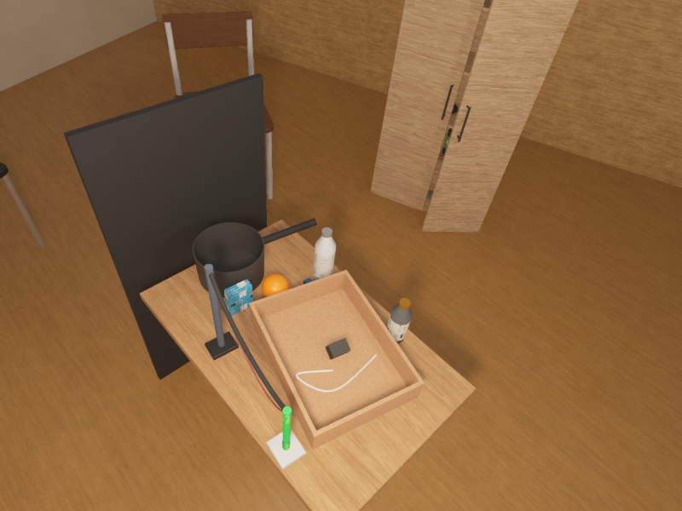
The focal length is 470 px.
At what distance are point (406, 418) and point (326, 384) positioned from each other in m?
0.21

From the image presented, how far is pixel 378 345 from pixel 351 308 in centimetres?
13.9

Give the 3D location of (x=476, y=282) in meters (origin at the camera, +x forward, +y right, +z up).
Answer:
(2.354, 0.680, -0.135)

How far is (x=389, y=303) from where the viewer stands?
2.21 metres

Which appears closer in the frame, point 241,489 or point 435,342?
point 241,489

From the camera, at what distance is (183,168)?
4.284 ft

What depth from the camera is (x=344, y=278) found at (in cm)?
137.3

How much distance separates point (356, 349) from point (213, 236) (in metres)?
0.55

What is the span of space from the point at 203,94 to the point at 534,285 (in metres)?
1.87

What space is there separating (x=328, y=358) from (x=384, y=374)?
152 mm

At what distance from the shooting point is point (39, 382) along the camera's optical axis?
1785mm

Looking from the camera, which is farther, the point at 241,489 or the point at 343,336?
the point at 241,489

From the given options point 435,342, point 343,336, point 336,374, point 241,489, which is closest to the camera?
point 336,374

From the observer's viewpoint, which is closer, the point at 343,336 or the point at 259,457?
the point at 343,336

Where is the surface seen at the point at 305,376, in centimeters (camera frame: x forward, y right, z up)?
(120.0, -9.1, -31.2)

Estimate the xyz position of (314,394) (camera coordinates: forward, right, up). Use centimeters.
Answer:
(116.9, -6.5, -34.9)

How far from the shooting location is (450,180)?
231.7cm

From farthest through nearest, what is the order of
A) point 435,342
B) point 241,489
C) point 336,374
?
point 435,342, point 241,489, point 336,374

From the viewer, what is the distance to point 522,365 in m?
2.04

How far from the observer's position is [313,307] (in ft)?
4.44

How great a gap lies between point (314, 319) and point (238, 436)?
69.5cm

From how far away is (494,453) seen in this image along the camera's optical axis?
1.77m

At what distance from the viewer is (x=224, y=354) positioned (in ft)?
4.00
